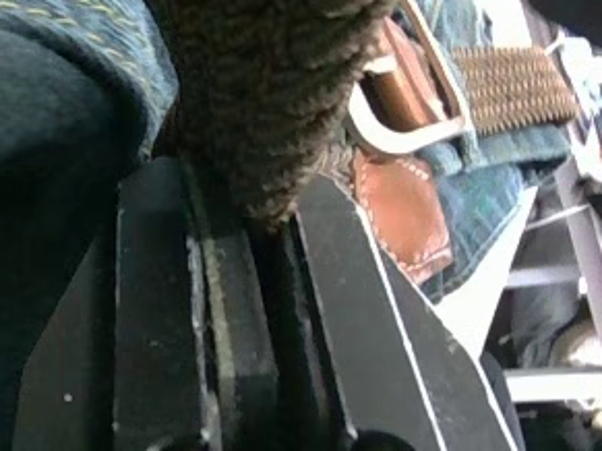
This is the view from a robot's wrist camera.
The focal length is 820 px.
Estimate how far from the lens the point at (191, 269) is. -> 6.8 centimetres.
Estimate how far from the lens the point at (255, 292) is. -> 6.8 centimetres.
Estimate how far from the lens the point at (294, 201) is. -> 7.4 centimetres.
